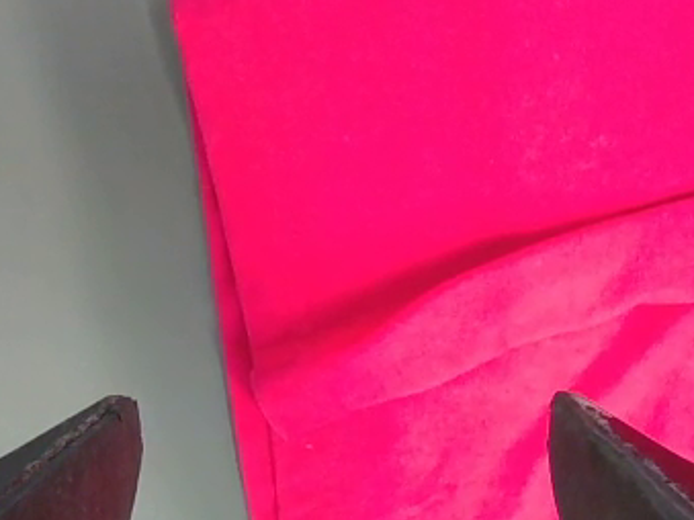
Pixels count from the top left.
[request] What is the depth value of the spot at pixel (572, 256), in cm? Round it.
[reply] Close to 25 cm.
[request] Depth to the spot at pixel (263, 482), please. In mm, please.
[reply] Close to 283 mm.
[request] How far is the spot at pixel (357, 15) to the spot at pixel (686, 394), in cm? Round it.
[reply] Somewhere around 17 cm.
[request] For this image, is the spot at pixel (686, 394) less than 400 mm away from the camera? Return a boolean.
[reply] true
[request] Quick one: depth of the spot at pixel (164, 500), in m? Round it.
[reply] Depth: 0.29 m.
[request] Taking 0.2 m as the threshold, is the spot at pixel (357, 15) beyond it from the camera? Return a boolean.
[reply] true
